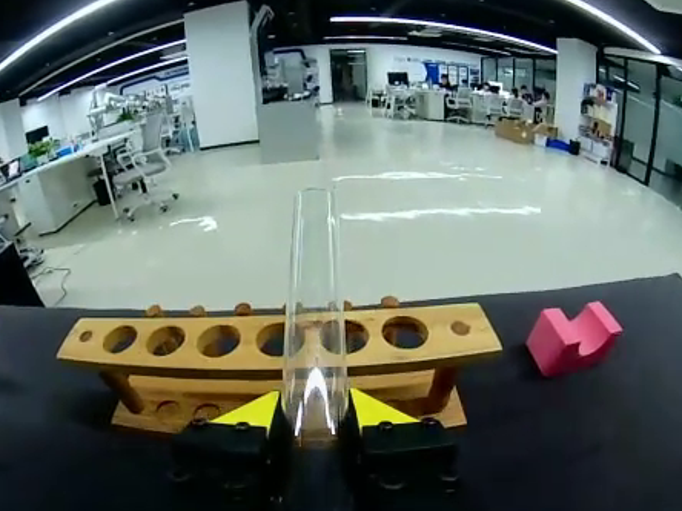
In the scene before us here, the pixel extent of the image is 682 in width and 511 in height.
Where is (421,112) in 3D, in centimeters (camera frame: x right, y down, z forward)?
(157.8, -278.2, 574.7)

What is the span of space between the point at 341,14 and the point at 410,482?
662.9 cm

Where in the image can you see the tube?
[312,289]

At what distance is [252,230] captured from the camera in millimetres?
2208

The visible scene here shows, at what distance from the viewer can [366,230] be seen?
217.4 cm

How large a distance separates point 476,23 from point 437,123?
236.7 cm

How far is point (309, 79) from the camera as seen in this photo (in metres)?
5.617

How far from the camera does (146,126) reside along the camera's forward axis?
2.563 metres

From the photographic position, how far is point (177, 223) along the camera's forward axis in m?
2.365

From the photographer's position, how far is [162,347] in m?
0.147

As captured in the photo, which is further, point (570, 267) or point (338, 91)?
point (338, 91)

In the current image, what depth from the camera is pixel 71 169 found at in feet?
8.597

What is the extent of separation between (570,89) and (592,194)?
9.525ft

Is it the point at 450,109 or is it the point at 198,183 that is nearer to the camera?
the point at 198,183

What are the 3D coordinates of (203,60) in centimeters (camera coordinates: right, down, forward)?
(-196.4, -292.6, 385.1)

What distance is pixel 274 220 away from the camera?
233.6 cm

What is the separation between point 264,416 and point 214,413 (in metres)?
0.116

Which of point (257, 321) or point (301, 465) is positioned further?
point (257, 321)
